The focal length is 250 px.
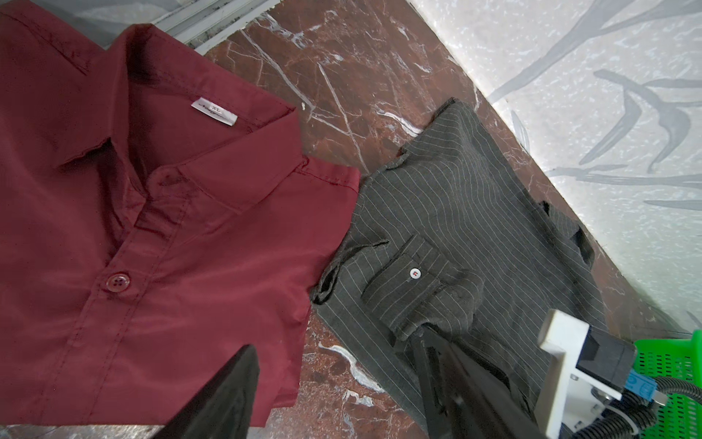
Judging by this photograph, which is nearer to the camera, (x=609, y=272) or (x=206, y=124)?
(x=206, y=124)

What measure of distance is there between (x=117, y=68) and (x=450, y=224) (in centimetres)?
35.8

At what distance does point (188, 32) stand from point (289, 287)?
0.273m

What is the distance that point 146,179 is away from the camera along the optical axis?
178 millimetres

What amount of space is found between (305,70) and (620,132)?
1.757 feet

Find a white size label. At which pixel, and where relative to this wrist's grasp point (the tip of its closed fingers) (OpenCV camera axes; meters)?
(214, 111), offset (-0.117, -0.138, 0.120)

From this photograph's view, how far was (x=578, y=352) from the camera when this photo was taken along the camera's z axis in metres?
0.171

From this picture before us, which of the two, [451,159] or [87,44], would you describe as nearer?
[87,44]

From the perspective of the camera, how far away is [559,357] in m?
0.177

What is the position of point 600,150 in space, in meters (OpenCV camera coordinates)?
(0.465, -0.118, 0.457)

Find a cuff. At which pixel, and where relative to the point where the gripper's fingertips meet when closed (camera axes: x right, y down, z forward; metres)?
(399,293), offset (0.051, 0.021, 0.160)

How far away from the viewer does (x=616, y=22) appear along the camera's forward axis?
0.338 m

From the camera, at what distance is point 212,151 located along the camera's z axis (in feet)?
0.605

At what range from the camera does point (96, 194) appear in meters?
0.163

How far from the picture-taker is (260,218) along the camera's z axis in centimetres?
20.9

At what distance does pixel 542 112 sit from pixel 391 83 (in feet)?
1.044

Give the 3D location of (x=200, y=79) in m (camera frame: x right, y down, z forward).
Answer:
(-0.130, -0.112, 0.213)

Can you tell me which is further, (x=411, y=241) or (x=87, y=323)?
(x=411, y=241)

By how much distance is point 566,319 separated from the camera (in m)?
0.181
